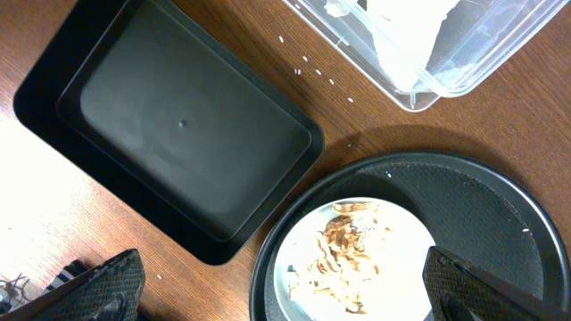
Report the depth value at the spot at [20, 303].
About 0.357 m
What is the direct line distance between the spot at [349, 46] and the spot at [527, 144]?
About 0.231 m
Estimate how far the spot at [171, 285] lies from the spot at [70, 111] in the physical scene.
About 0.236 m
